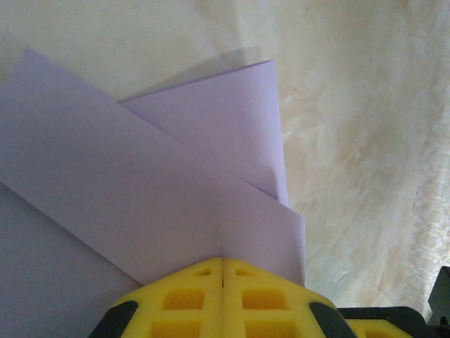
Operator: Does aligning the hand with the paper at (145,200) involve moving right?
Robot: nope
